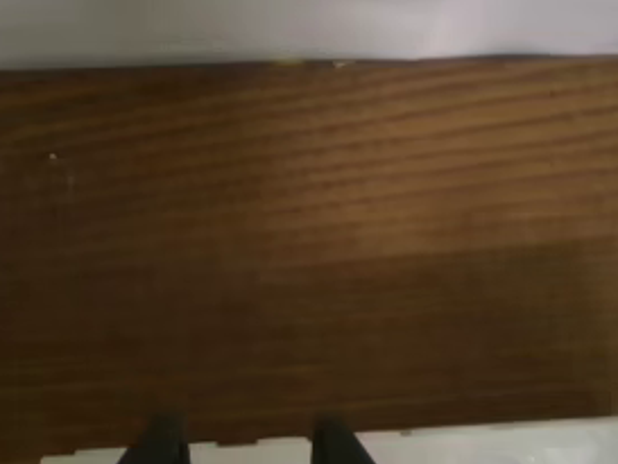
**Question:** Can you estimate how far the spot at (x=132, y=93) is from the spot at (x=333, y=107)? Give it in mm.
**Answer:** 80 millimetres

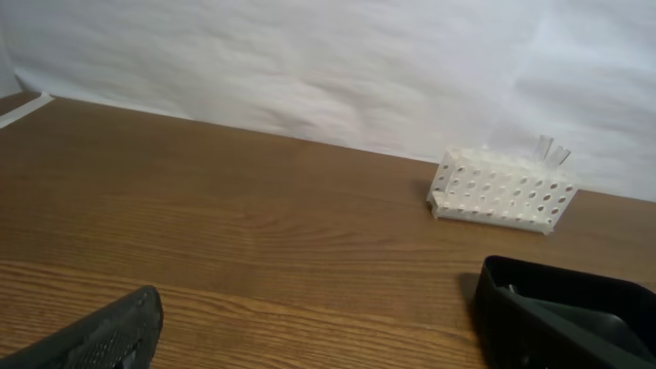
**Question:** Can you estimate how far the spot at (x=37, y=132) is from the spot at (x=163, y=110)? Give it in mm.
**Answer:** 195 millimetres

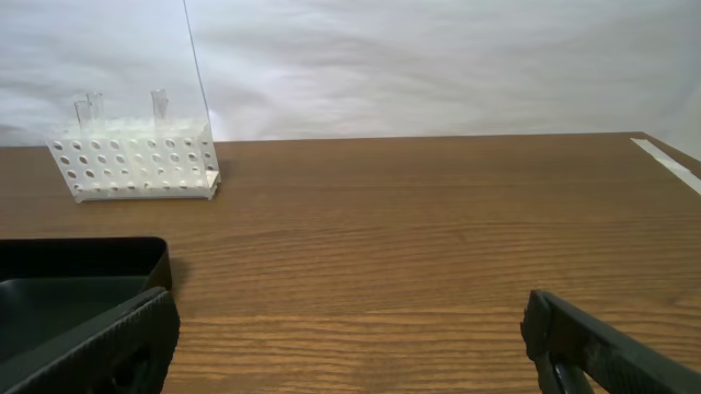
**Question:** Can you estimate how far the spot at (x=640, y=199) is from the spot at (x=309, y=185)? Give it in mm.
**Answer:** 432 millimetres

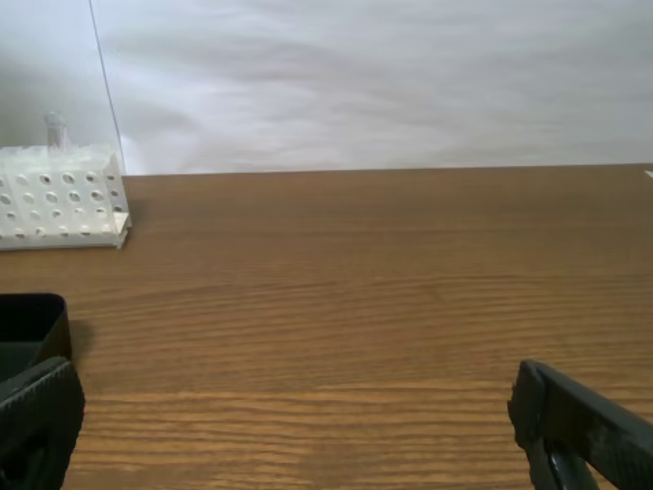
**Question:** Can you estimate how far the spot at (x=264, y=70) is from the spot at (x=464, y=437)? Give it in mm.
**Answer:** 469 millimetres

